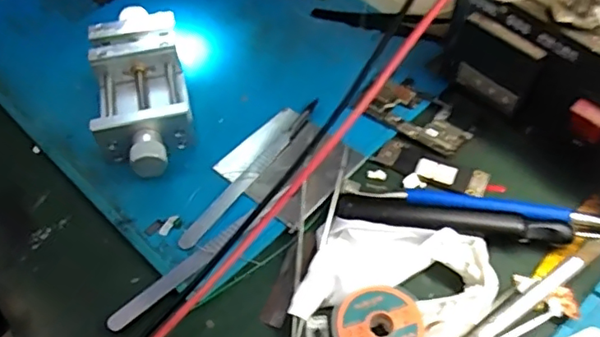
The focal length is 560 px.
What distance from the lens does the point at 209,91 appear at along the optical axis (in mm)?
373

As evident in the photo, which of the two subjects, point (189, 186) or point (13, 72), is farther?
point (13, 72)

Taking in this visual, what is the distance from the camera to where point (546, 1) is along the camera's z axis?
0.947 feet

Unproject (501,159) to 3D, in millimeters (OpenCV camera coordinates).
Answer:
(125, -6, 345)

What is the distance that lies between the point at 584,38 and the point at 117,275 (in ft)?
0.878

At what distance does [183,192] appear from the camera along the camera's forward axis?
1.080 ft

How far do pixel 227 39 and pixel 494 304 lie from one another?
0.833ft

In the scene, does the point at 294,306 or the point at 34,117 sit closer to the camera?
the point at 294,306

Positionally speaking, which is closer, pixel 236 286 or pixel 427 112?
pixel 236 286

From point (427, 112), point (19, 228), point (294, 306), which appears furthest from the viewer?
point (427, 112)

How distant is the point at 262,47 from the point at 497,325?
24.1 centimetres

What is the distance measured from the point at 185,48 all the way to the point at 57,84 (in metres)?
0.097

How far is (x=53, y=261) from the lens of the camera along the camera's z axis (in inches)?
12.21

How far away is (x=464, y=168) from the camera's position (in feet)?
1.089

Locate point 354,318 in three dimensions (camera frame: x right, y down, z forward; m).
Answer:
(0.027, 0.073, 0.271)

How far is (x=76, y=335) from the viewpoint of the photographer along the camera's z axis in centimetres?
27.7

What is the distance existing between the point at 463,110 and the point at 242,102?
14.4 centimetres

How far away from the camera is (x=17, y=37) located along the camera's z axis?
0.426 meters

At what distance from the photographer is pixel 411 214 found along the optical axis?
302 millimetres

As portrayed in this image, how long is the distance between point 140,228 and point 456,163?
18.8cm

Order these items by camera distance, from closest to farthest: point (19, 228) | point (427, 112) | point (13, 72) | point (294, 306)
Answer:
point (294, 306)
point (19, 228)
point (427, 112)
point (13, 72)

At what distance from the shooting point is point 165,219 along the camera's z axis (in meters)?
0.317

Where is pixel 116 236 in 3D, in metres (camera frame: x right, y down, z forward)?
(-0.103, 0.038, 0.313)
